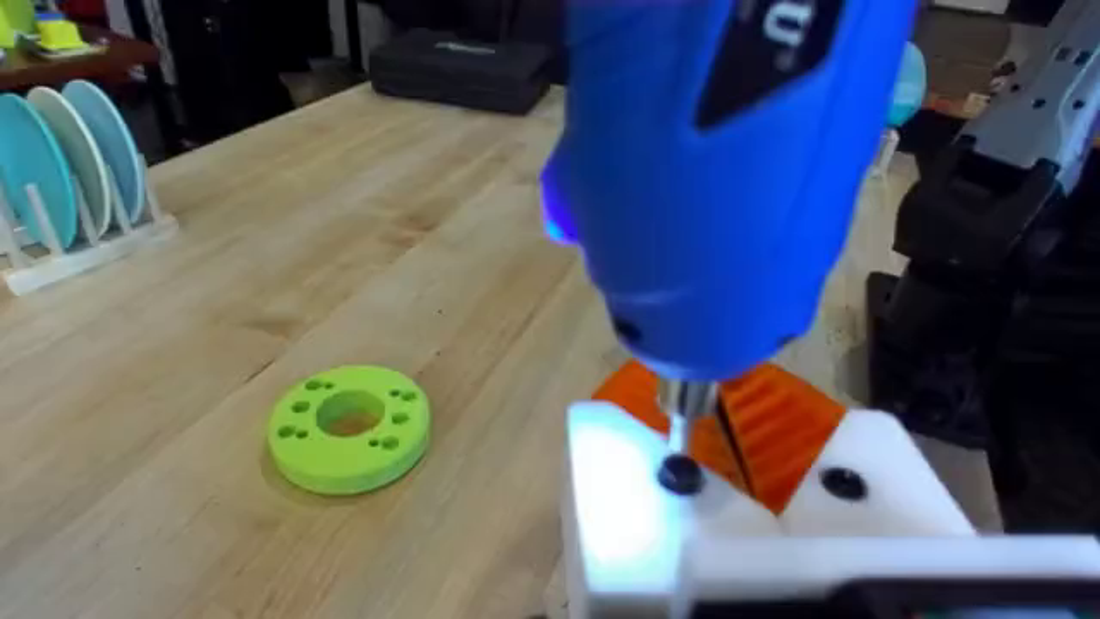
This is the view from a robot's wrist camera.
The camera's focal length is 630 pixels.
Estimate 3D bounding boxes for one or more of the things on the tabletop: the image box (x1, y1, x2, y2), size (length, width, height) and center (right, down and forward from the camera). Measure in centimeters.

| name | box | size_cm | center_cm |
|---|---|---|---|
| green plastic ring | [266, 366, 430, 495] | [8.7, 8.2, 2.1] | [-11.5, 7.2, 36.2] |

